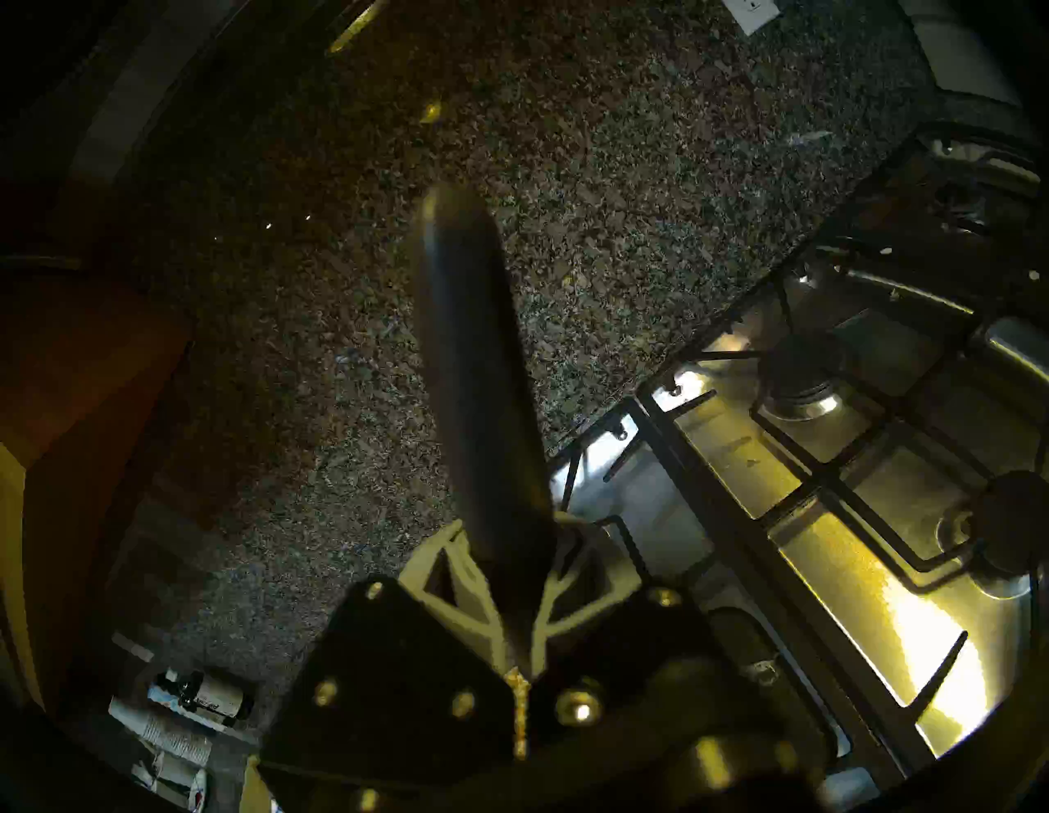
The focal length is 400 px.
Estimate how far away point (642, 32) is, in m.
0.36
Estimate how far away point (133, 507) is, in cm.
53.8
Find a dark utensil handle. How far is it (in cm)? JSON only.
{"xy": [464, 303], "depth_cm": 7.6}
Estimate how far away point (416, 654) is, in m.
0.07
